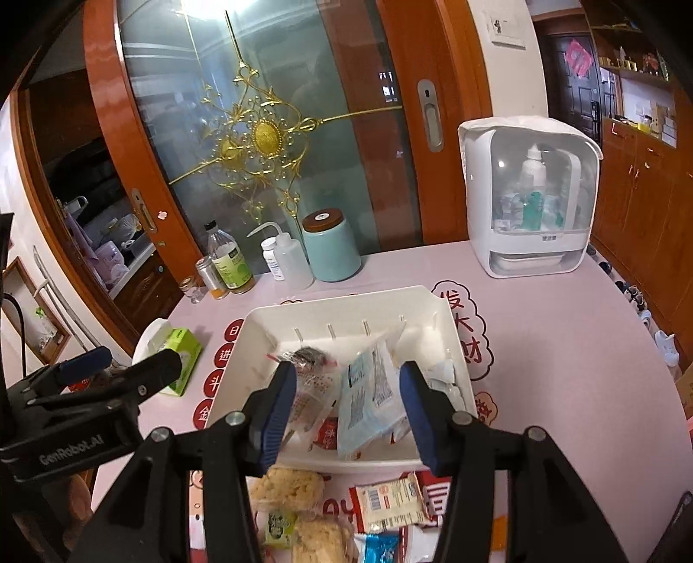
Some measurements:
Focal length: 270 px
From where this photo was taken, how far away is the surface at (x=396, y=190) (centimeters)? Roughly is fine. about 57 centimeters
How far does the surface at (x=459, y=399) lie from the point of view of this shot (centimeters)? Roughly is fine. about 26 centimeters
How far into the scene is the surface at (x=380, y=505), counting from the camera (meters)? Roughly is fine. about 0.23 meters
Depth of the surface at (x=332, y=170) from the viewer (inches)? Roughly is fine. about 21 inches
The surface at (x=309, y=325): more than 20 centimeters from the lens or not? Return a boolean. true
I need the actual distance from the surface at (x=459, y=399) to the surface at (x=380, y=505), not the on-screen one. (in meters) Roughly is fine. about 0.15 meters
